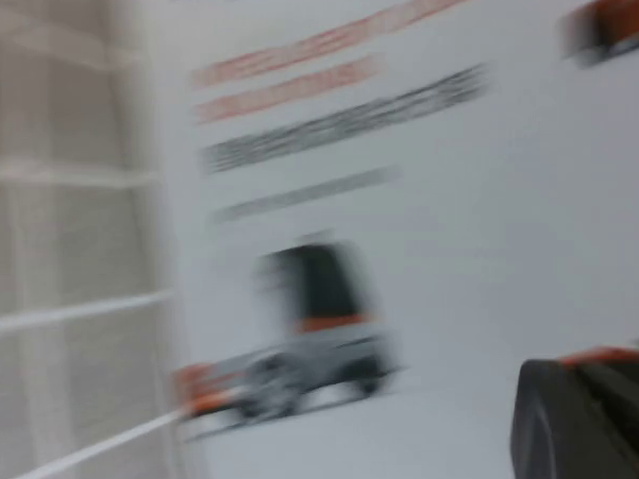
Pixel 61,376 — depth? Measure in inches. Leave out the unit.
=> 7.7
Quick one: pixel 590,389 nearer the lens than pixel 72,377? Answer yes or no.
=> Yes.
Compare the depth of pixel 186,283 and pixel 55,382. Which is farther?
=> pixel 186,283
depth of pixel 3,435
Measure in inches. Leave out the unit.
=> 6.9
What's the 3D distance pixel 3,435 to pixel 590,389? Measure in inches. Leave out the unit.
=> 6.0
